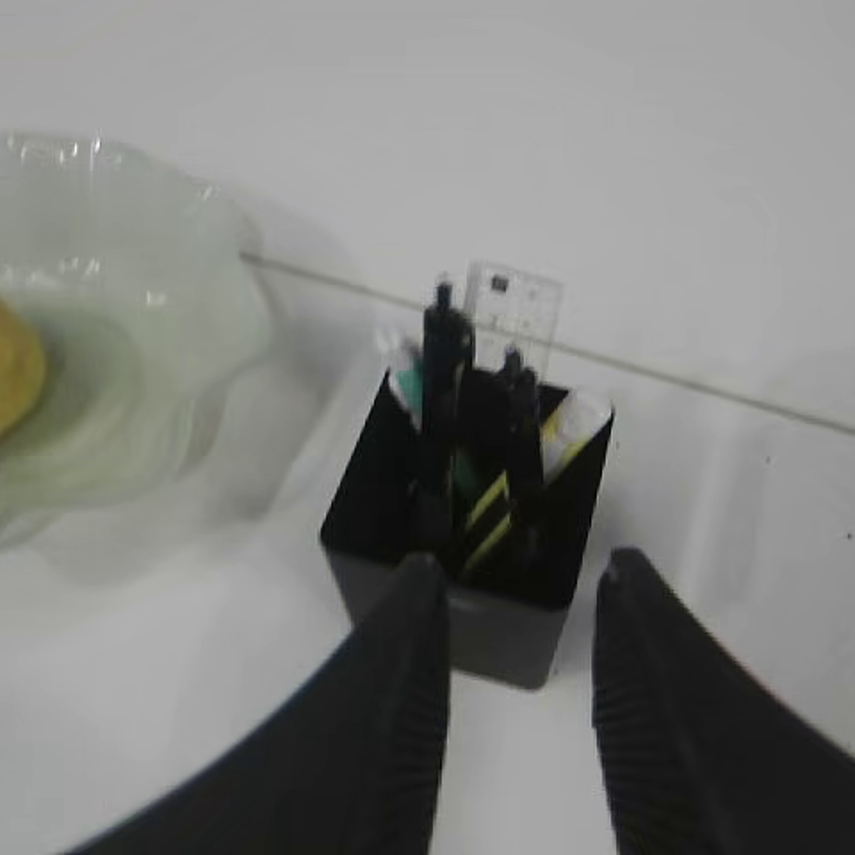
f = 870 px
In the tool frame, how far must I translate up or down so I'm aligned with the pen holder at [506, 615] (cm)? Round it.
9 cm down
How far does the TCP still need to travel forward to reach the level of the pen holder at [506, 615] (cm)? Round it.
10 cm
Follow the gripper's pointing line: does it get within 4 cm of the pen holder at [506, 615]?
No
